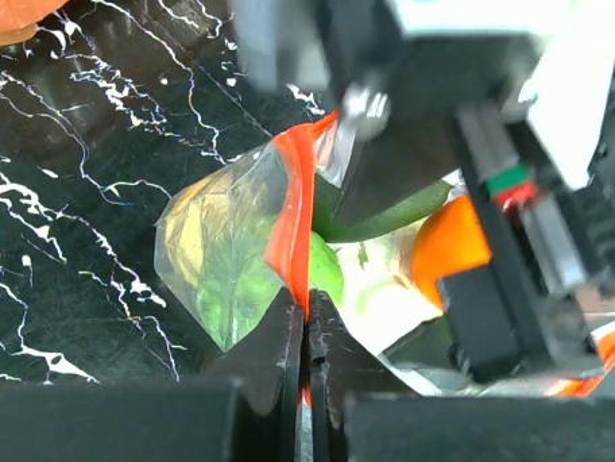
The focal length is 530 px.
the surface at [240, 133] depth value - 38.9 centimetres.
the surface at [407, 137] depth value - 17.6 centimetres.
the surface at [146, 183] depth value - 36.4 centimetres.
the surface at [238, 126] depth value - 39.0 centimetres.
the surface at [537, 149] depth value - 9.8 centimetres.
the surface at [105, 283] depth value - 34.4 centimetres.
